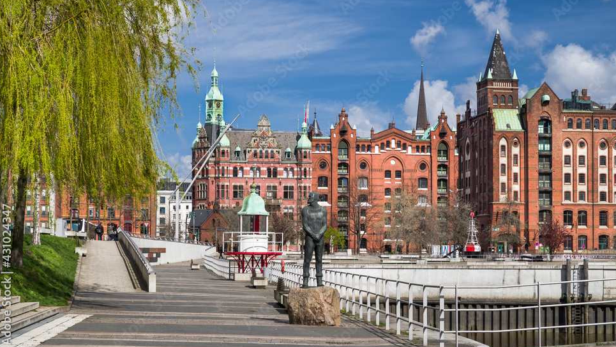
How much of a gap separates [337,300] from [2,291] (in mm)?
8124

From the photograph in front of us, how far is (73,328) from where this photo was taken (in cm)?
1357

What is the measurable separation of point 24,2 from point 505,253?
70819 mm

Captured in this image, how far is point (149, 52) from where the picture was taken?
54.7 ft

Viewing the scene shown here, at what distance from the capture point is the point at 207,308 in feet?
61.3

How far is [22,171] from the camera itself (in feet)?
50.3

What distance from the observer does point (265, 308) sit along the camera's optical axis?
63.0 ft

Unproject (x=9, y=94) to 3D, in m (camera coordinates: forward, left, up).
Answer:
(13.14, 5.94, 1.58)

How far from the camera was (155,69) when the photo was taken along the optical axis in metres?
16.9

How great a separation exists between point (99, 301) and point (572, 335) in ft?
95.0

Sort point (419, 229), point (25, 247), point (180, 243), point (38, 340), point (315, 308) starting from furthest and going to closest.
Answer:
point (419, 229), point (180, 243), point (25, 247), point (315, 308), point (38, 340)

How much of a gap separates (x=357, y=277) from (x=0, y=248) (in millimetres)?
29842

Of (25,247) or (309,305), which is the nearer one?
(309,305)

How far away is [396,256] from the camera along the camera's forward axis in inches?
2586

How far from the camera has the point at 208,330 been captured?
13.8m

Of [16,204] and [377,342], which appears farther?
[16,204]

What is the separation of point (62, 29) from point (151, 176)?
4.12m

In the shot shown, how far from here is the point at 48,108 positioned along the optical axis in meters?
13.6

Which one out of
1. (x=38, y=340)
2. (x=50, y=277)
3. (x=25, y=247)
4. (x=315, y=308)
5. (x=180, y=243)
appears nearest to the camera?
(x=38, y=340)

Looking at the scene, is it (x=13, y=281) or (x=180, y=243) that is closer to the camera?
(x=13, y=281)

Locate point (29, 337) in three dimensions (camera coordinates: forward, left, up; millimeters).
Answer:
(12216, 5164, -3032)

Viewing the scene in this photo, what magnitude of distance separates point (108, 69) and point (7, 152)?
286 cm

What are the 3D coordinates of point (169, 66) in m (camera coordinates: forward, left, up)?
(17.21, 3.62, 2.80)
